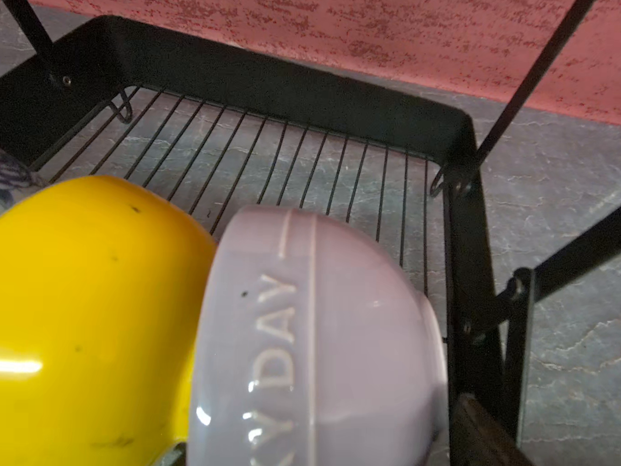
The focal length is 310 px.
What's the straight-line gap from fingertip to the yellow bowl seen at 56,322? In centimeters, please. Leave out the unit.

7.9

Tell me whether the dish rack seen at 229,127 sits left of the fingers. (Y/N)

Y

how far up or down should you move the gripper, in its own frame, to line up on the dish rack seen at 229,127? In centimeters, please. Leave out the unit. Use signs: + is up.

4.8

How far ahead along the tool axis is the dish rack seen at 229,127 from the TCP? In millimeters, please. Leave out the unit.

228

